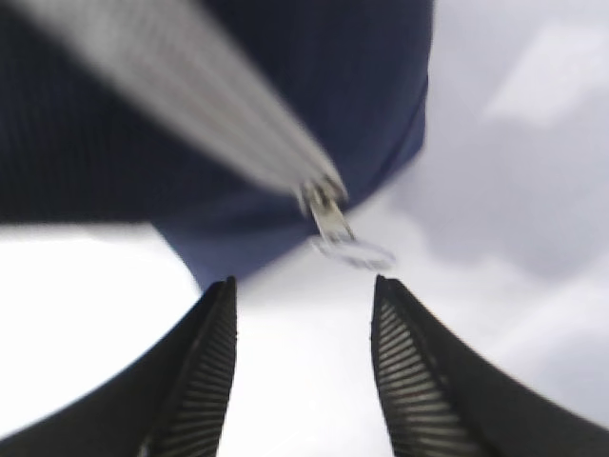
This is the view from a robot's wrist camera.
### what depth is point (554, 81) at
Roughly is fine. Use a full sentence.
The estimated depth of point (554, 81) from the camera is 0.23 metres.

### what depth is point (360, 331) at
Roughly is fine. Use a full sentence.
The estimated depth of point (360, 331) from the camera is 0.22 metres.

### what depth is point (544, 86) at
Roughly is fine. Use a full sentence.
The estimated depth of point (544, 86) from the camera is 0.23 metres.

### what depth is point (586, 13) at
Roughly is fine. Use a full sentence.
The estimated depth of point (586, 13) from the camera is 0.24 metres.

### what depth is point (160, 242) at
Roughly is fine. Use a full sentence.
The estimated depth of point (160, 242) from the camera is 0.25 metres.

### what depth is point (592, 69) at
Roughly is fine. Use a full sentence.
The estimated depth of point (592, 69) from the camera is 0.23 metres.

